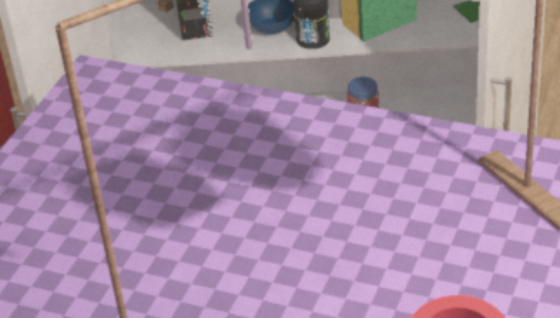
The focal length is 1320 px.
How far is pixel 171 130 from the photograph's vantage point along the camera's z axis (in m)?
1.801

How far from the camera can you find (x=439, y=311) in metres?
1.475

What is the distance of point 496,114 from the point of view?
7.386 ft

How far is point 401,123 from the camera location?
5.829 ft

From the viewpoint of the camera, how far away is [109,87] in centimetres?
188.6

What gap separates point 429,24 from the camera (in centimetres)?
259.5

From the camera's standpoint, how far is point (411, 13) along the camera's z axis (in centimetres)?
132.0

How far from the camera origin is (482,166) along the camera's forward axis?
1.694 metres
